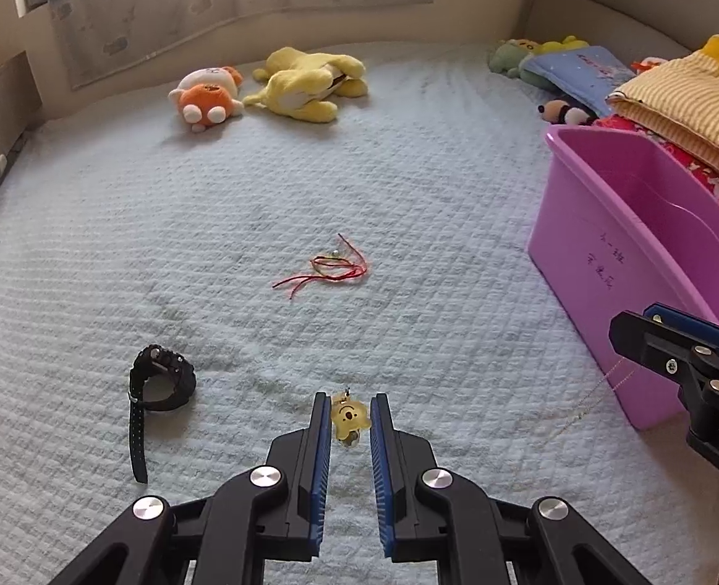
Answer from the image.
Seen from the camera, the spot at pixel (88, 500) lies at a depth of 25.7 cm.
The distance between the camera and the spot at pixel (521, 385) comes out to 37.0 cm.
The photo places the spot at pixel (345, 534) at a depth of 27.1 cm.
Checking the spot at pixel (323, 569) against the spot at pixel (253, 195), the farther from the camera turns out to be the spot at pixel (253, 195).
The vector from the spot at pixel (493, 330) to the spot at pixel (521, 385) has a length of 7.2 cm.
